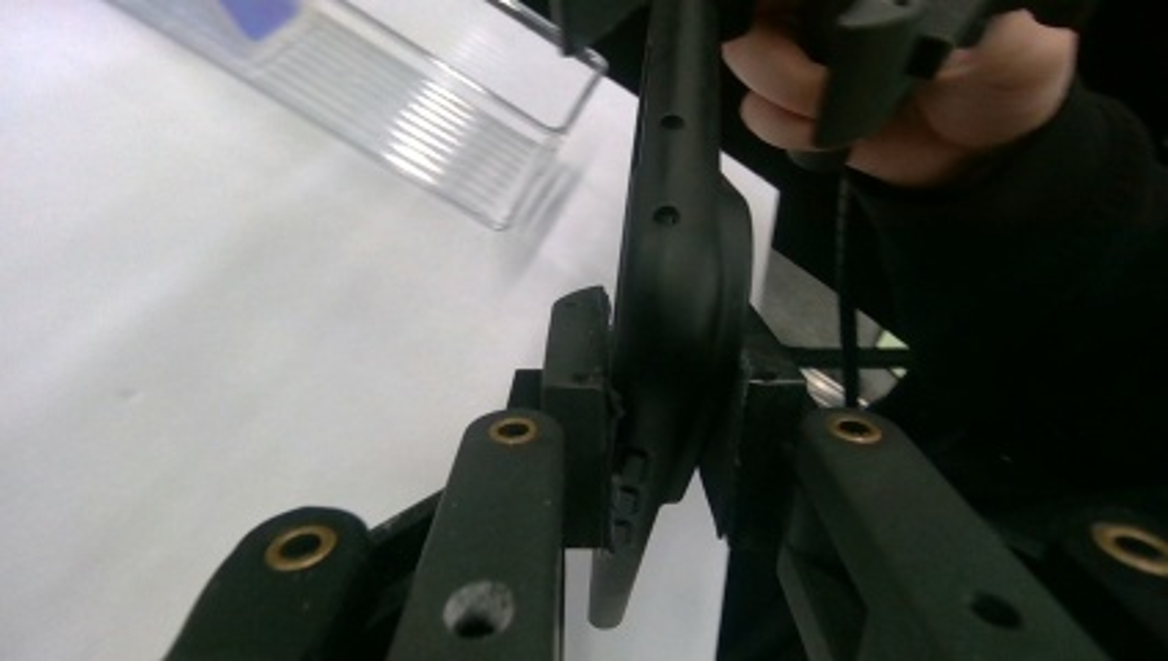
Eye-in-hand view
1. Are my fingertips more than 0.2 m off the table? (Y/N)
N
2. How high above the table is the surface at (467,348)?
about 0.000 m
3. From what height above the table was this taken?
about 0.232 m
